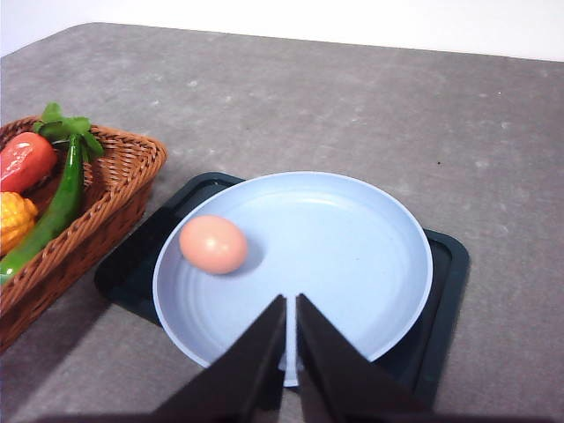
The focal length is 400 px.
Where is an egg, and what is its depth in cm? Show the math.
Position in the image: (212, 242)
Endpoints: (180, 244), (247, 244)
Apparent size = 247 − 180 = 67 px
Physical size ≈ 5.0 cm
Distance = focal length × physical size / apparent size = 400 × 5.0 / 67 = 29.9 cm
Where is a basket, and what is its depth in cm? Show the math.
Position in the image: (102, 200)
Endpoints: (32, 322), (136, 135)
Apparent size = √((136 − 32)² + (322 − 135)²) = 214 px
Physical size ≈ 17.9 cm
Distance = focal length × physical size / apparent size = 400 × 17.9 / 214 = 33.5 cm
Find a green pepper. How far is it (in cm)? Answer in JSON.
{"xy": [62, 211], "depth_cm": 35.0}
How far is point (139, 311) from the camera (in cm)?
29.7
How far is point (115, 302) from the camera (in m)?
0.310
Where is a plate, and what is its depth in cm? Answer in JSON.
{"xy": [331, 238], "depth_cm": 32.9}
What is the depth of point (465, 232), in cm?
33.7
